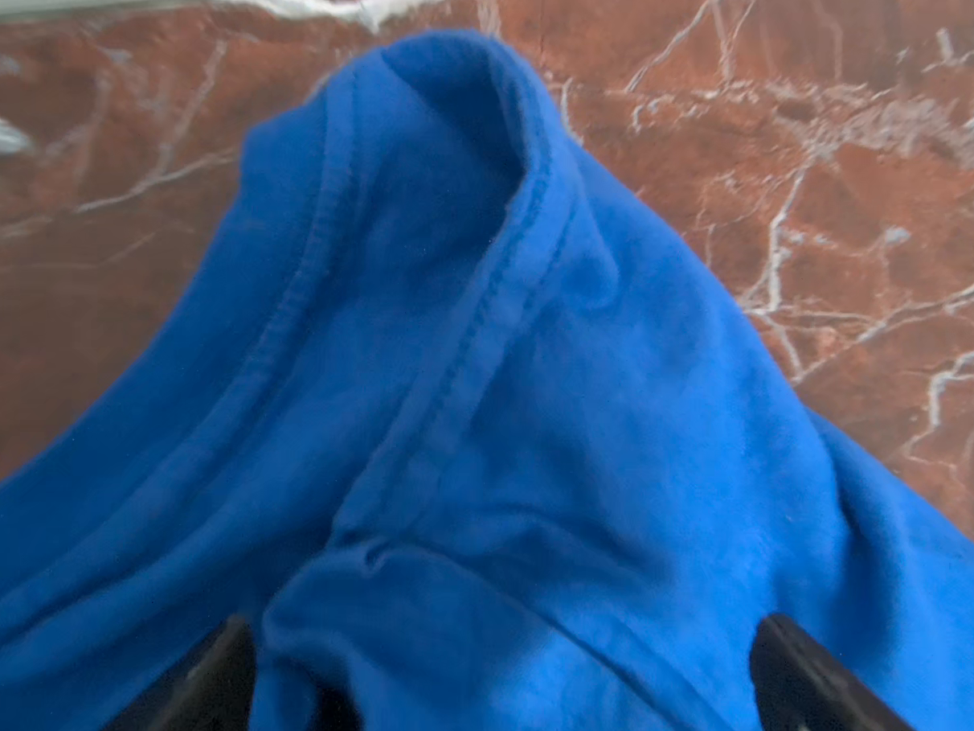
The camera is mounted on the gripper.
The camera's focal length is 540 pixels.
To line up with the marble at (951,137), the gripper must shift right.
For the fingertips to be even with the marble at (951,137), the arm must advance eleven centimetres.
